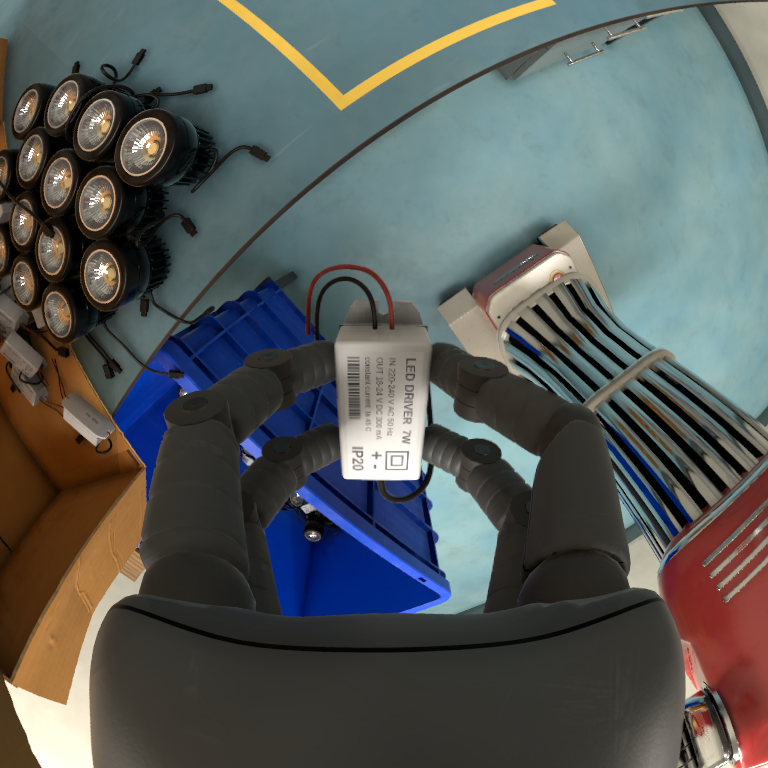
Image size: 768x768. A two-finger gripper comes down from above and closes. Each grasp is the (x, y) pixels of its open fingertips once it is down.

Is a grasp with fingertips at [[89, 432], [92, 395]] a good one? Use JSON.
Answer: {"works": true}

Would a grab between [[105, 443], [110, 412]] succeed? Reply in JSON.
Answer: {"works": true}

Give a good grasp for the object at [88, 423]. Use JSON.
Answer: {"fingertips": [[69, 388], [117, 432]]}

